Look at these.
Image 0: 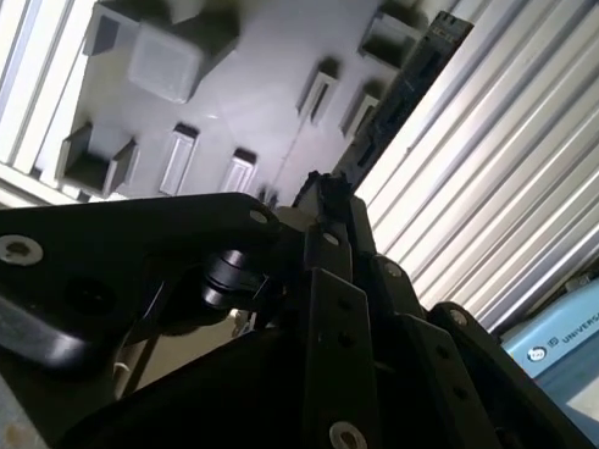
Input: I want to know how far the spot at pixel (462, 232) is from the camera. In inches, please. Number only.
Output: 15.8
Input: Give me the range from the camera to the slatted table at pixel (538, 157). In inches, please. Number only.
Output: 14.6
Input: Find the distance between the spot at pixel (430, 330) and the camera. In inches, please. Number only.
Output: 3.8
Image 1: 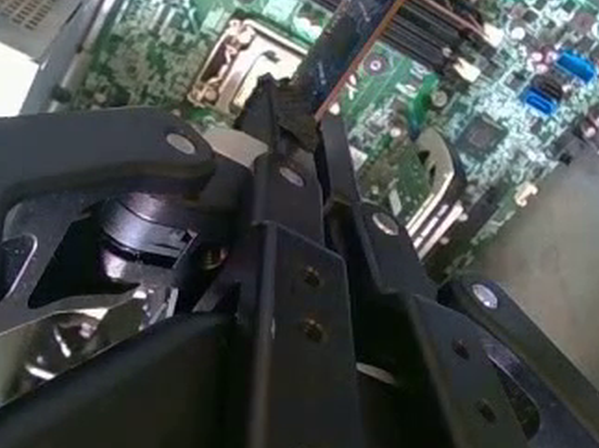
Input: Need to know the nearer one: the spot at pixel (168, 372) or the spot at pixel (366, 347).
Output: spot at pixel (168, 372)
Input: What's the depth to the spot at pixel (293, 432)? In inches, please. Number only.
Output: 2.7
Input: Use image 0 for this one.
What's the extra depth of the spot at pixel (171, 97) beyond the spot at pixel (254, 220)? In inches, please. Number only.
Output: 4.3
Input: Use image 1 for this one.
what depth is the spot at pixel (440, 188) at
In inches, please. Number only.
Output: 13.0
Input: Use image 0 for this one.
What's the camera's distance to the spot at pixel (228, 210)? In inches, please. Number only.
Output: 4.2
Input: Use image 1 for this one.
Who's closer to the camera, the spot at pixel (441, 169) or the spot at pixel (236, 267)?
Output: spot at pixel (236, 267)
